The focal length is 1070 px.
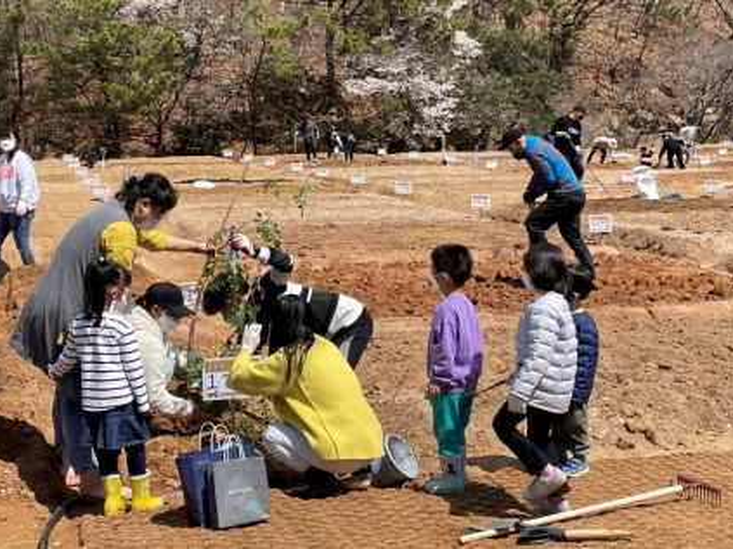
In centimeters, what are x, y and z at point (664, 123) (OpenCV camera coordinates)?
(1320, -668, 4747)

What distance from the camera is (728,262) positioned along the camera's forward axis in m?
14.2

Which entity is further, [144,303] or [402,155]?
[402,155]

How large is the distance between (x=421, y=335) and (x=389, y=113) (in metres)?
33.9

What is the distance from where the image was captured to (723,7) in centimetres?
6117

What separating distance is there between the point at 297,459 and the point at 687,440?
284 centimetres

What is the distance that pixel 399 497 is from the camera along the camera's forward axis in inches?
226

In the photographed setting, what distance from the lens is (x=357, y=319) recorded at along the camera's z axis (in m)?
6.30

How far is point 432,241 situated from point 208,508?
423 inches

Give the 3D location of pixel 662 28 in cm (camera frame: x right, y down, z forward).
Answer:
(1613, -1340, 5838)

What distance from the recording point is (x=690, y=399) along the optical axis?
7438 millimetres

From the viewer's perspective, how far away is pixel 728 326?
377 inches

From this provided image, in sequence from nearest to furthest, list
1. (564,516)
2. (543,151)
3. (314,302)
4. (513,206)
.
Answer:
(564,516), (314,302), (543,151), (513,206)

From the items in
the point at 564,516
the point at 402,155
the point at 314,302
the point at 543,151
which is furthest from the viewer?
the point at 402,155

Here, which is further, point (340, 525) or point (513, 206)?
point (513, 206)

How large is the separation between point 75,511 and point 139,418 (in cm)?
68

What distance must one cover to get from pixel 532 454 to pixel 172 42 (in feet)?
121

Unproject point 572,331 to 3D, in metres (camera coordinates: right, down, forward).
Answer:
(1.00, 0.28, 5.21)

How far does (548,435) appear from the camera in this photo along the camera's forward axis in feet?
17.7

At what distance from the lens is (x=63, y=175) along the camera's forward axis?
28.9 m

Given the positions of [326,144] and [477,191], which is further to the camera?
[326,144]

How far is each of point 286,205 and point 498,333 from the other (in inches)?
132

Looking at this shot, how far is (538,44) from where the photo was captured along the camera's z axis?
46.9 metres
